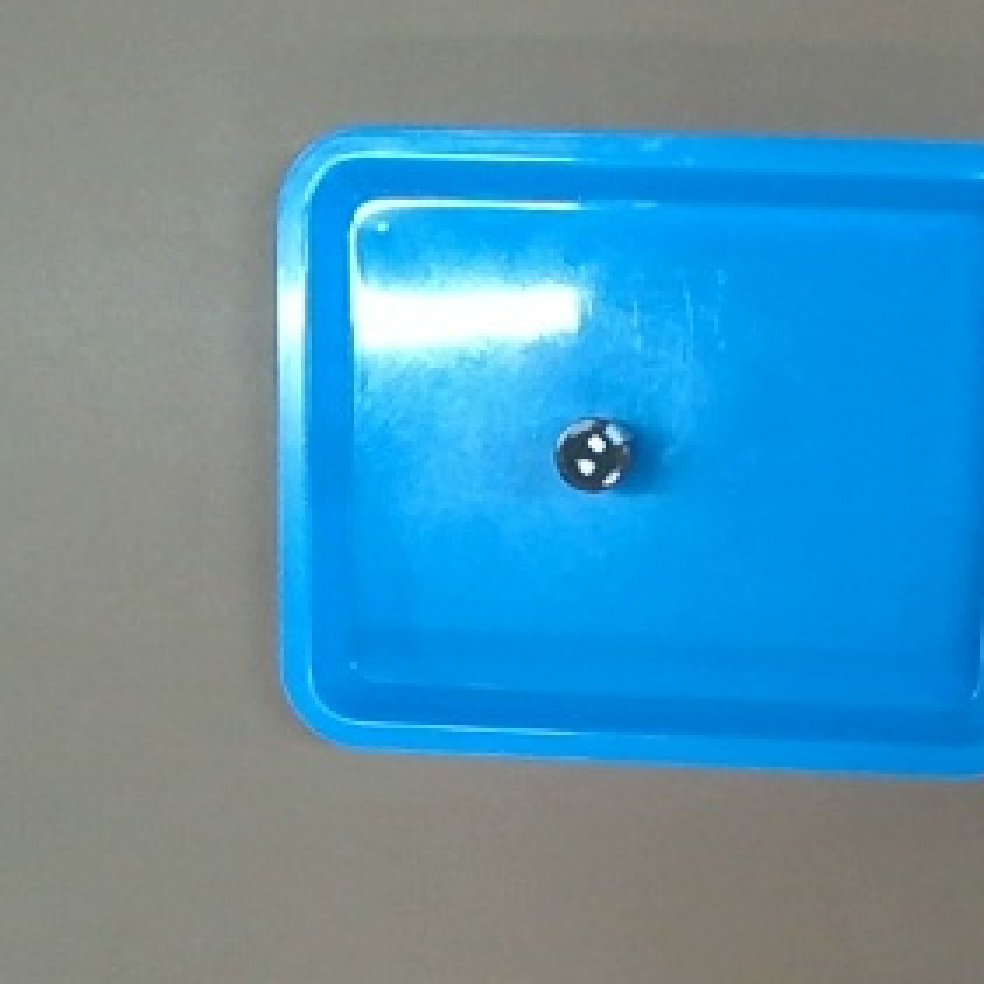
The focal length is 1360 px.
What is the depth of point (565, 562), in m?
0.609
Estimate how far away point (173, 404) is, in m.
0.606
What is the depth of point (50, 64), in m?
0.585
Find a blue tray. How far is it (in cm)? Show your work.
Location: (817, 334)
Edge pixels: (656, 758), (683, 139)
Span in the image = sqrt((683 - 656)^2 + (758 - 139)^2) = 620 px
Physical span: about 26.0 cm
Depth = focal length * physical span / span in the image = 1360 * 26.0 / 620 = 57.0 cm
